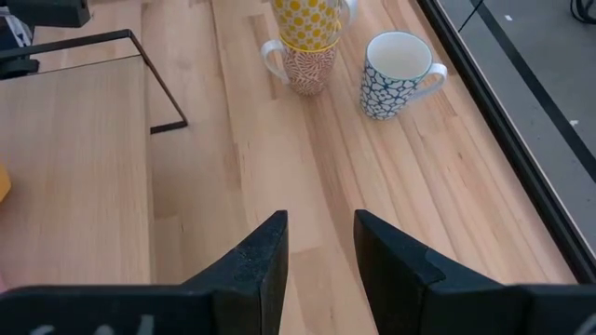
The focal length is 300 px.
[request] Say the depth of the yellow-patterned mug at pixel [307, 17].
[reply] About 35.2 centimetres
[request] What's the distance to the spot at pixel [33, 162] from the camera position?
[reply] About 28.7 centimetres
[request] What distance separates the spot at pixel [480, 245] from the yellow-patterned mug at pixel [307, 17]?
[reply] About 36.3 centimetres
